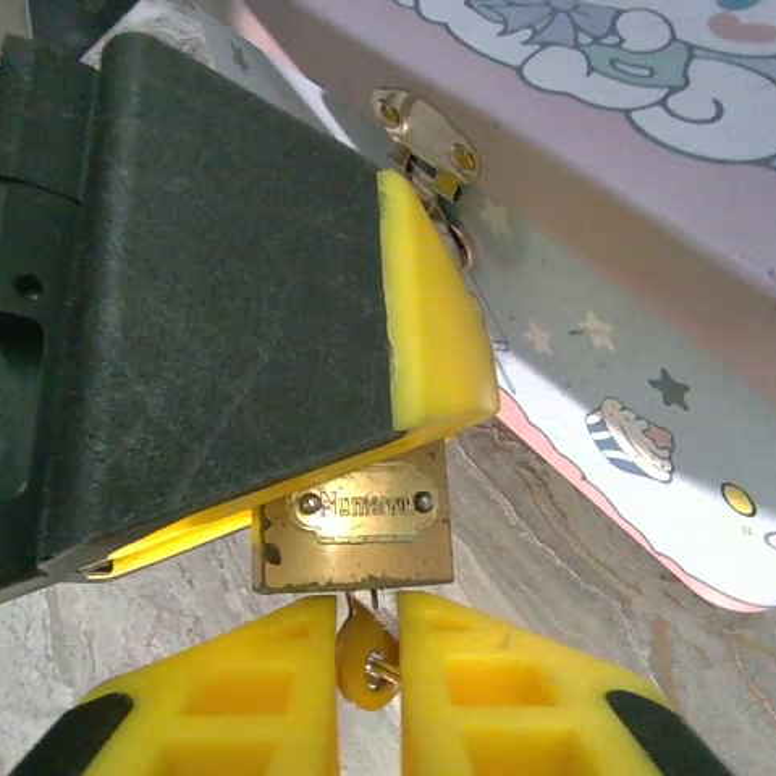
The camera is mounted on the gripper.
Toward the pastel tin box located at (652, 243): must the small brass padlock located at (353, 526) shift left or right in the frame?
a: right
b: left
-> a
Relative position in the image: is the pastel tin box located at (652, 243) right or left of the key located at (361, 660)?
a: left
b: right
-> b
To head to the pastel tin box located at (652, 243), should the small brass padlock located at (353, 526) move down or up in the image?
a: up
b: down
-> a
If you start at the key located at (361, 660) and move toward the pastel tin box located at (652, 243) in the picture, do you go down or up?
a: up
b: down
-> a
